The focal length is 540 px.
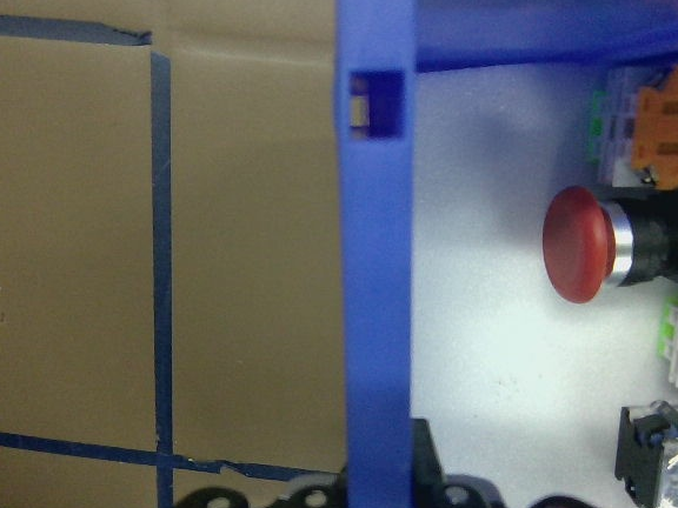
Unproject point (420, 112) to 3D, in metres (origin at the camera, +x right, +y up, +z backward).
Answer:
(0.041, 0.071, -0.274)

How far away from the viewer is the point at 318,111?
0.918ft

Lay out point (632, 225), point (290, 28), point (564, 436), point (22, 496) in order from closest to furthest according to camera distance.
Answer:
point (632, 225), point (290, 28), point (564, 436), point (22, 496)

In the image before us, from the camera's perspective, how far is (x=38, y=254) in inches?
12.26

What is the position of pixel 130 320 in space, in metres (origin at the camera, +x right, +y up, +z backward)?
(-0.120, -0.038, -0.316)

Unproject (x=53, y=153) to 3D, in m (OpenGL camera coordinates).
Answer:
(-0.153, 0.054, -0.297)

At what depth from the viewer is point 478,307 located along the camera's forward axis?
296 mm

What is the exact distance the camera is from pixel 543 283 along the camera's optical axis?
29.0 centimetres

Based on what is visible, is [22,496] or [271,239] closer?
[271,239]

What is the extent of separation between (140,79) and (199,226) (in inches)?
3.18

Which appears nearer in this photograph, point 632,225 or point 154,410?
point 632,225

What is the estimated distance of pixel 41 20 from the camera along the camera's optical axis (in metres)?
0.281

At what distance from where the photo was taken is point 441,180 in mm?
282

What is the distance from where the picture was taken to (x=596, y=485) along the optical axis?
1.032ft

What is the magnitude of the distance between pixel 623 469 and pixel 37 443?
347 mm

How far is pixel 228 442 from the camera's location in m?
0.330

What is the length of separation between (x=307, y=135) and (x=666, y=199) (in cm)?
17.4

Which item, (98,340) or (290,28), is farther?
(98,340)

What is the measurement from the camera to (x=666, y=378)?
0.296m

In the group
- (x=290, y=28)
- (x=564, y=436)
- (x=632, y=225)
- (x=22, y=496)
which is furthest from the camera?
(x=22, y=496)

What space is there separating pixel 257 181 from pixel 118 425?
0.174 meters

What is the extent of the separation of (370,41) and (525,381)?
263 mm

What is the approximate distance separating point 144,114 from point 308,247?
11.0 cm
